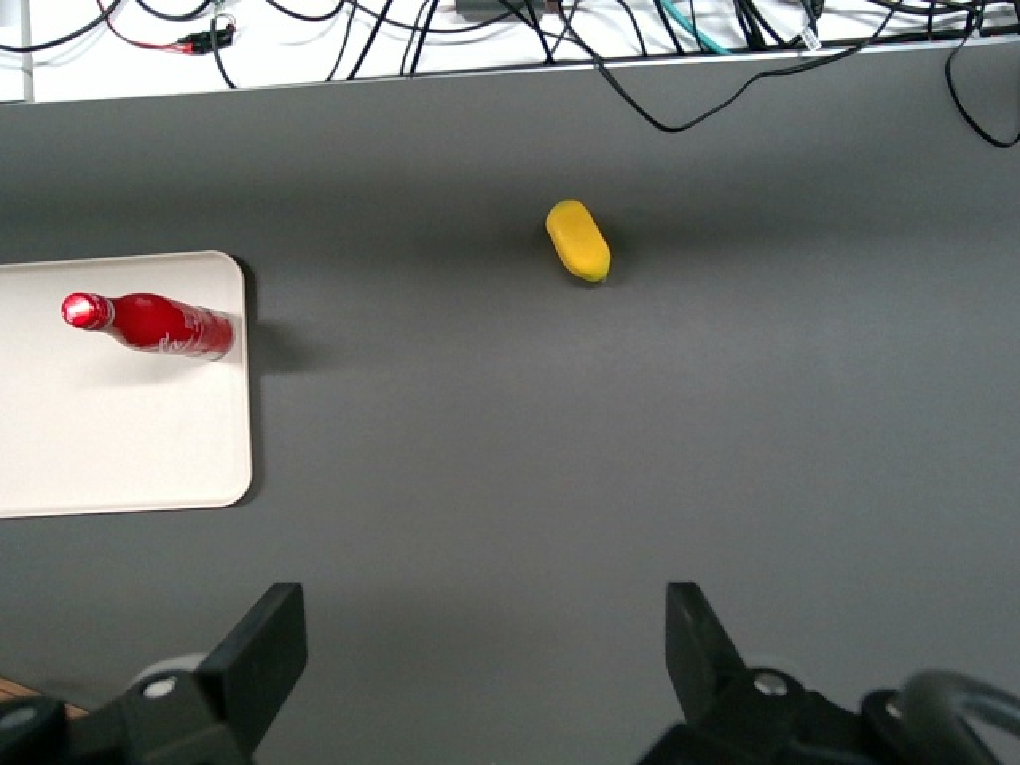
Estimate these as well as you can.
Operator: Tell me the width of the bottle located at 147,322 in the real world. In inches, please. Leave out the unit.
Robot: 2.0
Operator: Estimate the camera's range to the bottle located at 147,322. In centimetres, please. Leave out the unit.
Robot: 51.5
